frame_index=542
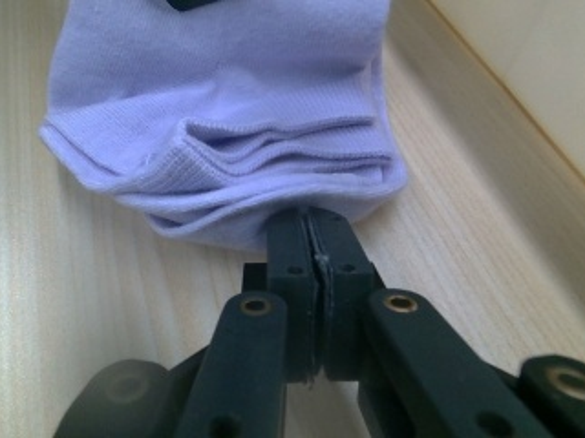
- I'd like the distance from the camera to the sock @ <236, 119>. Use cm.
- about 9.9 cm
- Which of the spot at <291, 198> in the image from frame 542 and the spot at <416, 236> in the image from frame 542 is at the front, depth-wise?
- the spot at <291, 198> in the image from frame 542
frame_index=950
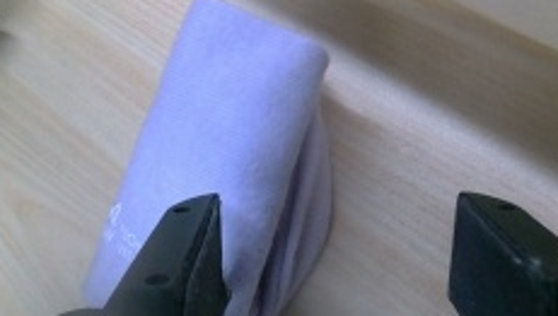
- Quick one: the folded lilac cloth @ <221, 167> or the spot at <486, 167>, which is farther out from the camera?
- the spot at <486, 167>
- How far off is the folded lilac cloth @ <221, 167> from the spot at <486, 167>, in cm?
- about 6.4 cm
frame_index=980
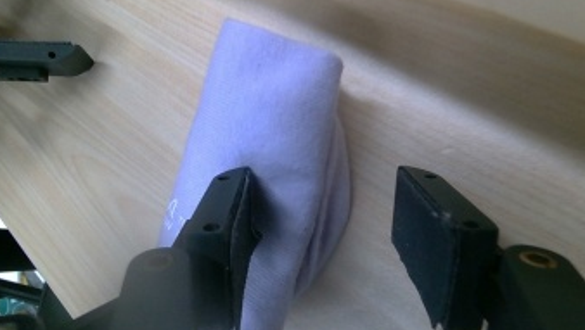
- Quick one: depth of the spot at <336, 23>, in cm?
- about 12.3 cm
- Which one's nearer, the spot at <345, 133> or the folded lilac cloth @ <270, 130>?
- the folded lilac cloth @ <270, 130>
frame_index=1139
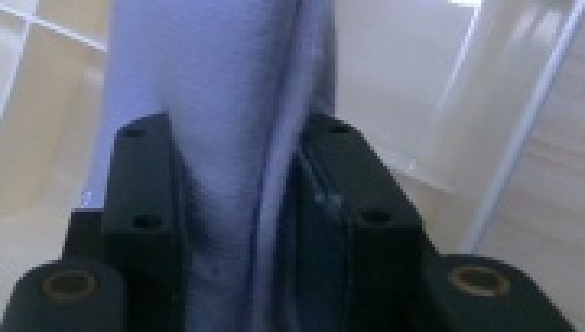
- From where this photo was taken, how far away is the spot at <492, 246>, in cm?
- about 21.9 cm
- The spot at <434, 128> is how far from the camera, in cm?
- about 21.6 cm
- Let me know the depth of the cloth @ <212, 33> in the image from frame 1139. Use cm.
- about 9.1 cm
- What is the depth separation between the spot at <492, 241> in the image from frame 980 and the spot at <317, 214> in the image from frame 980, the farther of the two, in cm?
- about 2.9 cm
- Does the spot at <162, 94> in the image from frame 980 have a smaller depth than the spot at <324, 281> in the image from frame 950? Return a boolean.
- false
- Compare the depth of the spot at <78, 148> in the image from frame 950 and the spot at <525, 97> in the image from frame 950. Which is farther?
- the spot at <78, 148> in the image from frame 950
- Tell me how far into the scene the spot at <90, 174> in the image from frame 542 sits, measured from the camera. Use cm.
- about 9.4 cm
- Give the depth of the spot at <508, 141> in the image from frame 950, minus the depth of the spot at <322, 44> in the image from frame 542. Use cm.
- 2.7 cm
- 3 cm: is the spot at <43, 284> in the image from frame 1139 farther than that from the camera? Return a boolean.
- true
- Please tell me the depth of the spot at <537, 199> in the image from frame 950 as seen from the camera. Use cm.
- about 11.8 cm
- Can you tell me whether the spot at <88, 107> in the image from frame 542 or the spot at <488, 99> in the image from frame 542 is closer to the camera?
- the spot at <88, 107> in the image from frame 542
